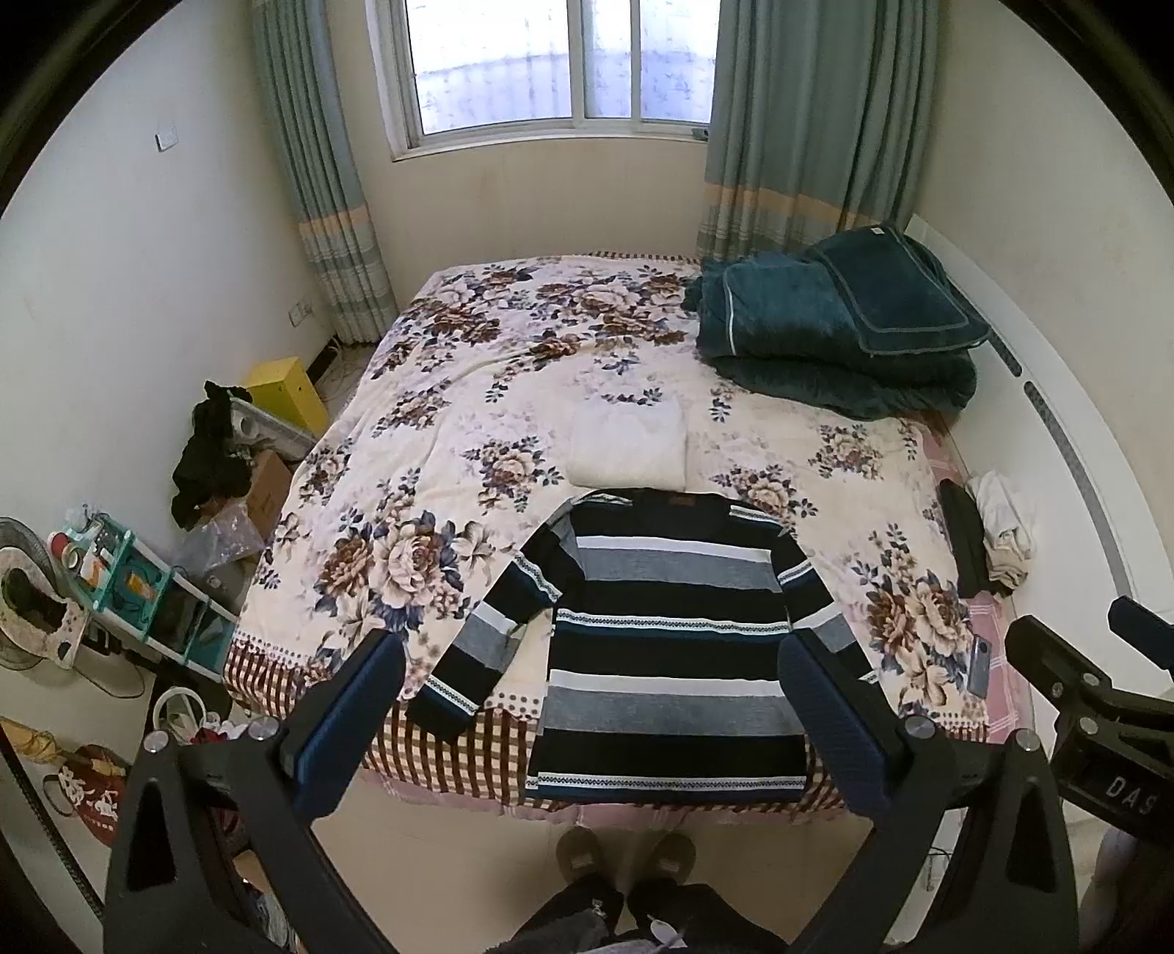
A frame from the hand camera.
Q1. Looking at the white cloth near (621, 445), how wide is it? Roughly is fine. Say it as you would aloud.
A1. Twenty-six centimetres

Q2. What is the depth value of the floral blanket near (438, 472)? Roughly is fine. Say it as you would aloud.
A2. Ninety-nine centimetres

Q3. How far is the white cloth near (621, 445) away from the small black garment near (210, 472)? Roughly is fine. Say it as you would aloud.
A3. One hundred forty-two centimetres

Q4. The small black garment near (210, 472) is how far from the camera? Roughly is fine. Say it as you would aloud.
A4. One hundred seventeen centimetres

